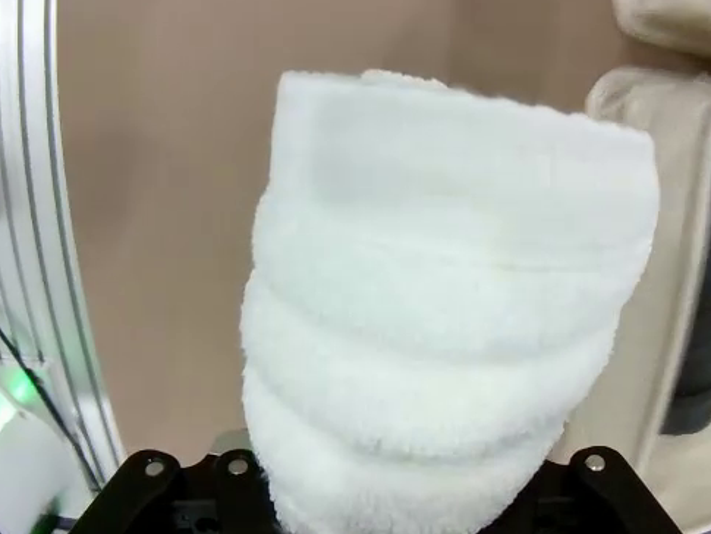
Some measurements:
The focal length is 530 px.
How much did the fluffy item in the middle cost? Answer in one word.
Unknown

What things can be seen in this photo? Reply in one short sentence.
A folded white towel, black gripper parts, a brown surface, a silver metal rail, a black cable, a green light and some beige fabric-like items are in view.

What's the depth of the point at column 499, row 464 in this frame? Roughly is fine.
85 mm

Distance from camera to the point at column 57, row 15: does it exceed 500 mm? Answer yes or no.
No

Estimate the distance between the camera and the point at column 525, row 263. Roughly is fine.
73 mm

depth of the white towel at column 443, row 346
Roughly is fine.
77 mm

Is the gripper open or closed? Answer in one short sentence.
The gripper looks open, with its two black sides spread apart, though its fingertips are hidden.

